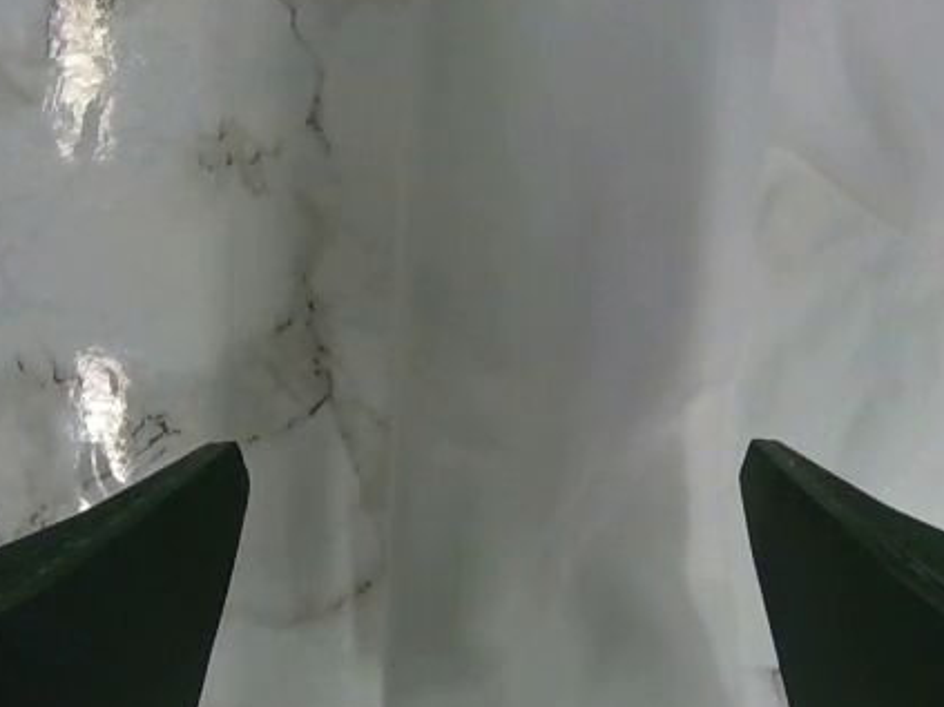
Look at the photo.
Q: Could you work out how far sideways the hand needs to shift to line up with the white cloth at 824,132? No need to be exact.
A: Right by 7cm
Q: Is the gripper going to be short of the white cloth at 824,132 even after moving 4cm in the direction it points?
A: Yes
